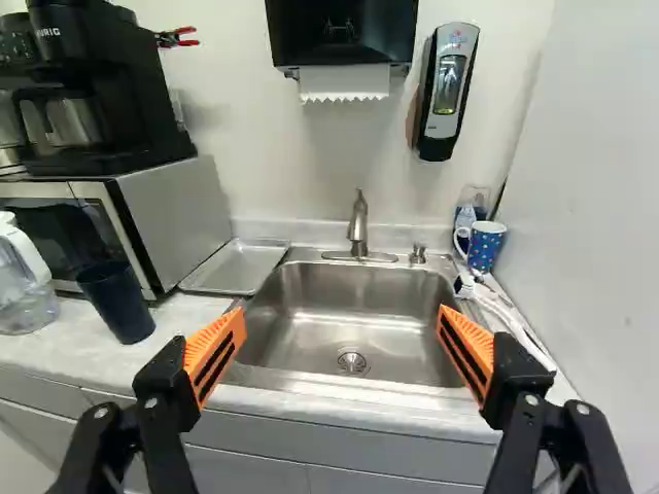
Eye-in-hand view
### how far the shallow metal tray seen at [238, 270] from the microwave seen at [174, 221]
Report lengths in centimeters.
22

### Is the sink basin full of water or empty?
The sink basin is empty.

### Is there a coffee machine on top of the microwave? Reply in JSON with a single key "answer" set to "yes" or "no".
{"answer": "yes"}

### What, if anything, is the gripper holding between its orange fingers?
The gripper is not holding anything.

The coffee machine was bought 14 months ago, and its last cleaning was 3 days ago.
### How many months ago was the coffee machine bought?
The coffee machine was bought 14 months ago.

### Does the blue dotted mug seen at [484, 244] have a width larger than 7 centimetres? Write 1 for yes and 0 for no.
1

